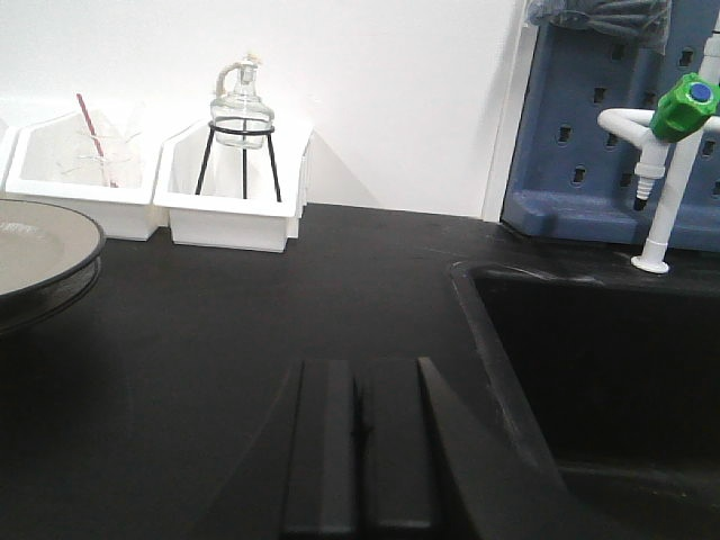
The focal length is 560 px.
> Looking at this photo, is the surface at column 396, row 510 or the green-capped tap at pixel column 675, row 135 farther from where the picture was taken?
the green-capped tap at pixel column 675, row 135
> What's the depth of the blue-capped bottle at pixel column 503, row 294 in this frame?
not in this picture
